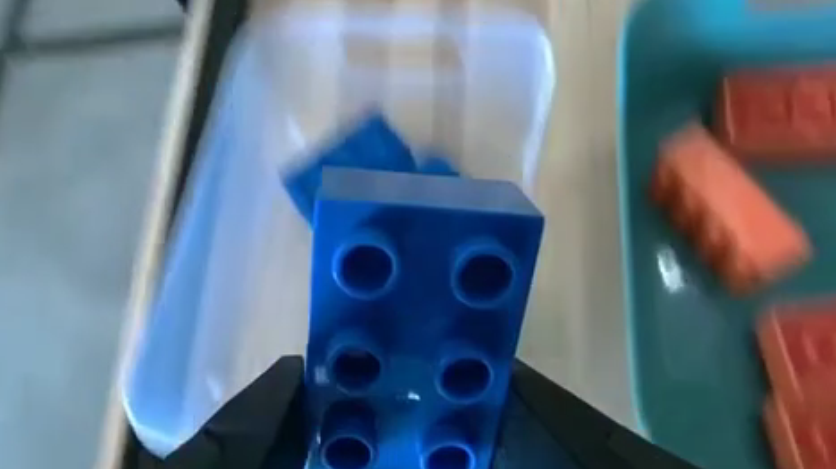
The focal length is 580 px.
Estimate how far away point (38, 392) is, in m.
1.354
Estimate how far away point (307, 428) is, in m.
0.092
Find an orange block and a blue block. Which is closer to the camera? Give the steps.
Orange block: pixel (752, 242), depth ≈ 22.2 cm
Blue block: pixel (426, 240), depth ≈ 8.0 cm
Depths: 8.0 < 22.2
Closer: blue block
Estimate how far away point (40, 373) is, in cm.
136.9
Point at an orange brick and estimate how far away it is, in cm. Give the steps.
Location: (827, 360)
Opposite edges: (817, 299), (833, 396)
Apparent span = √((833 − 817)² + (396 − 299)²) = 98 px
Actual span ≈ 3.7 cm
Depth = focal length × actual span / apparent span = 580 × 3.7 / 98 = 21.9 cm
